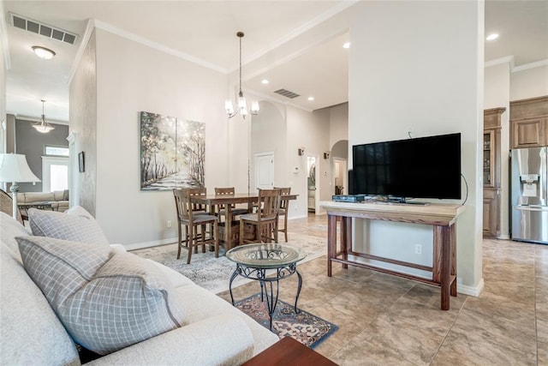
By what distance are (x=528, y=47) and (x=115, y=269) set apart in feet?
20.9

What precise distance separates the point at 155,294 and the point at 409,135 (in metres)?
2.86

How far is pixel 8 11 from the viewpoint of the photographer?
3.49 meters

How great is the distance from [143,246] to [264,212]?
212 cm

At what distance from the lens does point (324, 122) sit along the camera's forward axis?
823 cm

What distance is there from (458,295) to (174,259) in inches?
131

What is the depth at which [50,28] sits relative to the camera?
3908mm

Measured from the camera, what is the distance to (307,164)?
773 cm

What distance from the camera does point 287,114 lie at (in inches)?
275

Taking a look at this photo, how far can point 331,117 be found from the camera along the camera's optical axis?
27.5ft

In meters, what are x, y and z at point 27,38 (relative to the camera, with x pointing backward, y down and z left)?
(-4.15, -2.39, 4.07)

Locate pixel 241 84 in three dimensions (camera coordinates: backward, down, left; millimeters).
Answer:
(-5371, -2109, 688)

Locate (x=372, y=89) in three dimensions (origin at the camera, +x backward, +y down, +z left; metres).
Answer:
(-3.02, -1.12, -1.18)

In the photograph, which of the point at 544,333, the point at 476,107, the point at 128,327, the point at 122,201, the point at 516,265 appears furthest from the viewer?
the point at 122,201

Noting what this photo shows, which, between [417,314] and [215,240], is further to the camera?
[215,240]

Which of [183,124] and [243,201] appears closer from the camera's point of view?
[243,201]

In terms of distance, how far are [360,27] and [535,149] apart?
3.73 m

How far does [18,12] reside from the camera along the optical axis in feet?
11.6

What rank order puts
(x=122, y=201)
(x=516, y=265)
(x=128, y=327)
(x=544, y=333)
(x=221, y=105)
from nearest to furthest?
1. (x=128, y=327)
2. (x=544, y=333)
3. (x=516, y=265)
4. (x=122, y=201)
5. (x=221, y=105)

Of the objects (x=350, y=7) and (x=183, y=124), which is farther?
(x=183, y=124)

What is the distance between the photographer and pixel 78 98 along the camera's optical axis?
16.5ft

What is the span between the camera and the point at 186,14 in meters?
3.59

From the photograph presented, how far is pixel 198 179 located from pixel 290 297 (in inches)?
124
